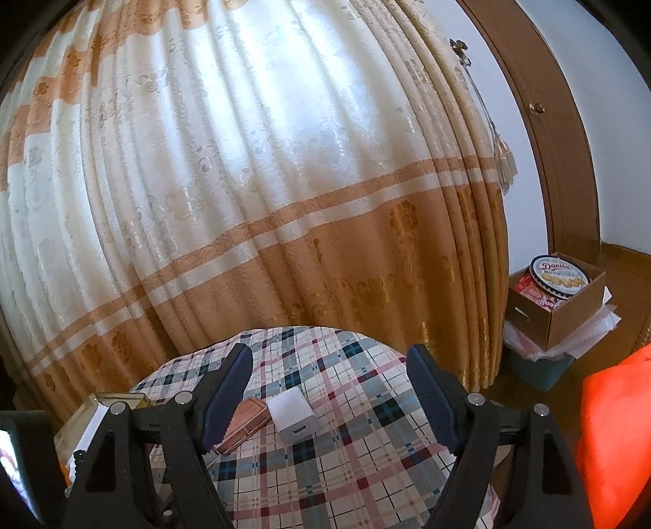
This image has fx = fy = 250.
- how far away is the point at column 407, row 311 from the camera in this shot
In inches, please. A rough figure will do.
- Approx. 25 in.
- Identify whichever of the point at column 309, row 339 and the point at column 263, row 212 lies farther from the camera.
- The point at column 263, row 212.
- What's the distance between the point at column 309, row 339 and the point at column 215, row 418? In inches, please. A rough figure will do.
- Approx. 11 in.
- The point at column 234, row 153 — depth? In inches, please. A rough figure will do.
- Approx. 17 in.
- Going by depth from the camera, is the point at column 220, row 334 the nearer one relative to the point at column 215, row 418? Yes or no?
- No.
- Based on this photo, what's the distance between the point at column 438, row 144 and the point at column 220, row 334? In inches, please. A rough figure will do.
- Approx. 24 in.
